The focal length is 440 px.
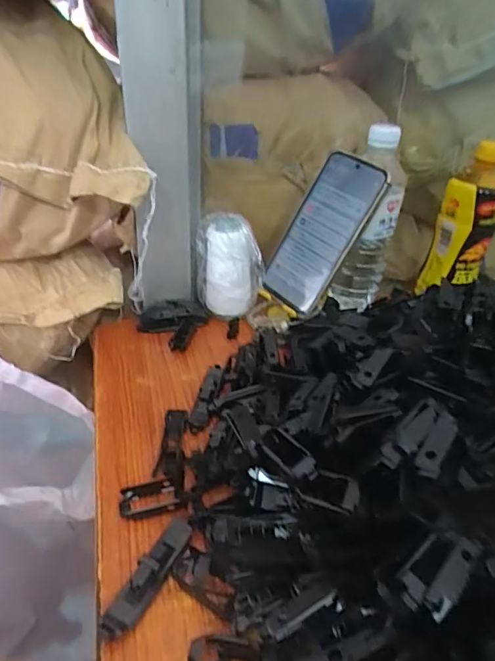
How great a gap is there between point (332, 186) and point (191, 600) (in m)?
0.392

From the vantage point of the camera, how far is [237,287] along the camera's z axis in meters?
0.491

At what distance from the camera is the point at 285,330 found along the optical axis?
0.496 metres

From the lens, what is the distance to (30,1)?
19.88 inches

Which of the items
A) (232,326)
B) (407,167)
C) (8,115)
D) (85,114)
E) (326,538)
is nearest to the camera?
(326,538)

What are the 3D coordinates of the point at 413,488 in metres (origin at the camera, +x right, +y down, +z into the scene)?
(0.098, 0.093, 0.258)

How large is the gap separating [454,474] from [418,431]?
0.104 feet

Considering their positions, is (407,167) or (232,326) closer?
(232,326)

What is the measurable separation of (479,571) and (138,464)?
23.6 centimetres

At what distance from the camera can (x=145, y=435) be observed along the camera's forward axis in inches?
14.59

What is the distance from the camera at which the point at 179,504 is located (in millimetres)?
313

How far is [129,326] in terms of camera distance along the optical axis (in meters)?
0.499

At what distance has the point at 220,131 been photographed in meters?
0.488

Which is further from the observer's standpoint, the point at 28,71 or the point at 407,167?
the point at 407,167

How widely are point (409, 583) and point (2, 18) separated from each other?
576 mm

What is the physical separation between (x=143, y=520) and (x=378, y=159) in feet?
1.360

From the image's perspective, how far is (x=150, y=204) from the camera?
0.411 meters

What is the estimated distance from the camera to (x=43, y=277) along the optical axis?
503 millimetres

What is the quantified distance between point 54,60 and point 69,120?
6.6 cm

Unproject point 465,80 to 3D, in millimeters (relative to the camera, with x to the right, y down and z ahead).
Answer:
(271, -311, 544)

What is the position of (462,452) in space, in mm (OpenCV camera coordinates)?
(125, 71, 253)

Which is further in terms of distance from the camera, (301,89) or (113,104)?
(301,89)

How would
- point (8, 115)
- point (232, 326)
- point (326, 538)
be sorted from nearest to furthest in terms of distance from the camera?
point (326, 538) < point (8, 115) < point (232, 326)
